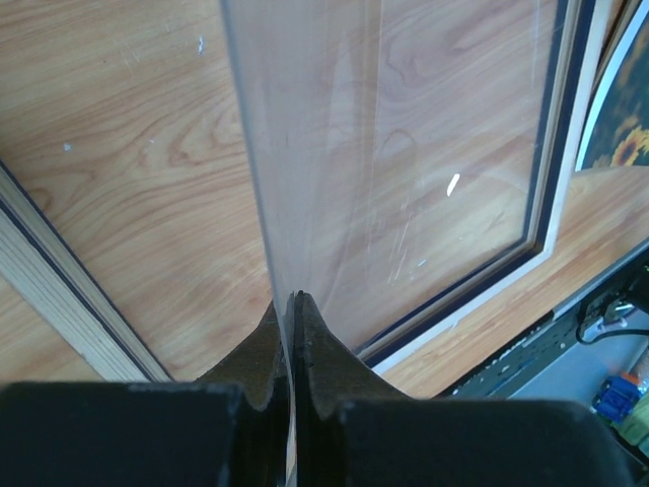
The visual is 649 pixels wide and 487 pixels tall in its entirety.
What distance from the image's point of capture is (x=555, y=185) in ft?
1.174

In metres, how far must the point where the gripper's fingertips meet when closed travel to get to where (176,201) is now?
0.083

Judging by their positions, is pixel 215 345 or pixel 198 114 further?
pixel 215 345

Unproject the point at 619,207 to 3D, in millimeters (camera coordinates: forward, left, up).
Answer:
(471, -305, 37)

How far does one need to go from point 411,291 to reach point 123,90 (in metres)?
0.247

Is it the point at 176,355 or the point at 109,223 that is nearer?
the point at 109,223

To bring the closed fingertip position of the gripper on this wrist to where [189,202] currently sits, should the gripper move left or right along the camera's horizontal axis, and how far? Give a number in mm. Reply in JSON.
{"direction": "left", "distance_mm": 52}

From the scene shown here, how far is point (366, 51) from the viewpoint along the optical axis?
0.690 ft

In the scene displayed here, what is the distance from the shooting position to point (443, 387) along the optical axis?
47.3 centimetres

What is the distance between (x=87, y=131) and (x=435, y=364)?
1.220 feet

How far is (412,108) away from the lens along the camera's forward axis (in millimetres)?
245

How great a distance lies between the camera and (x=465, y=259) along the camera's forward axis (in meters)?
0.360

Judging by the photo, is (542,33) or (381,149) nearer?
(381,149)

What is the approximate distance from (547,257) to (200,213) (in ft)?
1.078

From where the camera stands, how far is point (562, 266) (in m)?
0.472

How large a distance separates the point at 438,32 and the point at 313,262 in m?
0.140

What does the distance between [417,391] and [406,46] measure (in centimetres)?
33.4

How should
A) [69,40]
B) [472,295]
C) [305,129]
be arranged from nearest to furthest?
[69,40], [305,129], [472,295]

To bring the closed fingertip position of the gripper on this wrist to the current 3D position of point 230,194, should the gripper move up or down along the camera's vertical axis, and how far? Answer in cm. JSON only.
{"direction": "up", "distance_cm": 4.3}

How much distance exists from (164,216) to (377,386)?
0.151 m

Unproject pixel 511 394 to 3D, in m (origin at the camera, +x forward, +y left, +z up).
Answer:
(0.596, -0.249, -0.201)

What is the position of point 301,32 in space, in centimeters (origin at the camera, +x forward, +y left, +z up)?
(18.7, 1.0, 9.0)

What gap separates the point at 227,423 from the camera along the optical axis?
32mm

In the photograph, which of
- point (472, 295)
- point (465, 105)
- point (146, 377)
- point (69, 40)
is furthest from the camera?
point (472, 295)

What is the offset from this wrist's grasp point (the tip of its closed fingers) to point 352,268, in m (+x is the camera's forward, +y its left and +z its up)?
(0.137, -0.029, 0.003)

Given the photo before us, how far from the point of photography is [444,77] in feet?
0.807

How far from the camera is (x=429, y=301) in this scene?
362 mm
